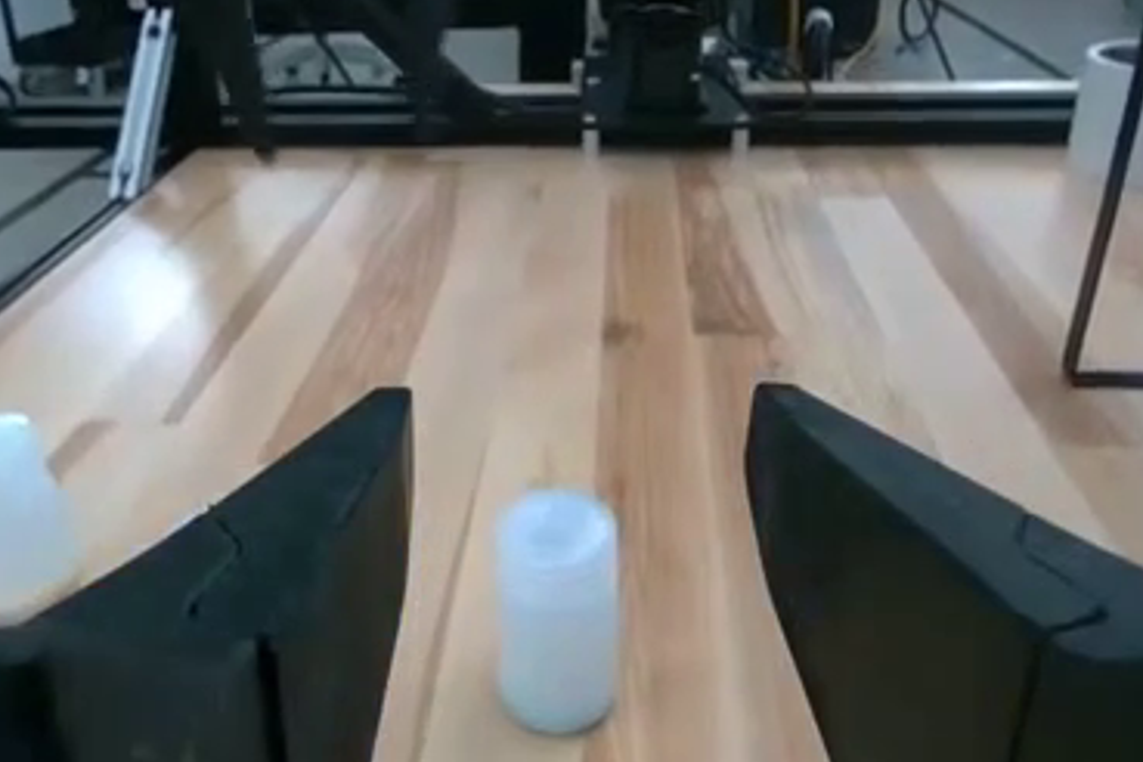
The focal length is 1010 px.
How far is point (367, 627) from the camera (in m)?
0.083
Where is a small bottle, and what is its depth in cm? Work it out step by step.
Location: (556, 531)
Edges: (557, 490), (557, 732)
Span in the image = 732 - 490 = 242 px
Physical span ≈ 6.6 cm
Distance = focal length × physical span / span in the image = 1010 × 6.6 / 242 = 27.5 cm
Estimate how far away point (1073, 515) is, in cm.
35.2
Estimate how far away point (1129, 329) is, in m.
0.471
